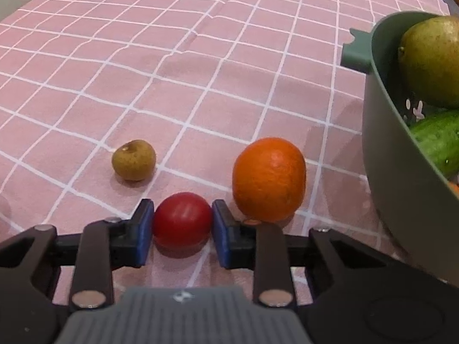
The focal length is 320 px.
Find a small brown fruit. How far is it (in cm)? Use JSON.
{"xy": [133, 160], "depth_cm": 18.8}
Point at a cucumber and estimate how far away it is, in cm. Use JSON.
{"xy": [451, 138], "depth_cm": 12.4}
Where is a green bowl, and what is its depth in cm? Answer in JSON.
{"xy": [400, 228], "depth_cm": 12.8}
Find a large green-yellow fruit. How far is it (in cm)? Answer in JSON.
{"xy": [443, 62], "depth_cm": 14.1}
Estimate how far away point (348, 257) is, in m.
0.075
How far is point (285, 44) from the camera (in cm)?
29.4
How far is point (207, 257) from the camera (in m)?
0.163
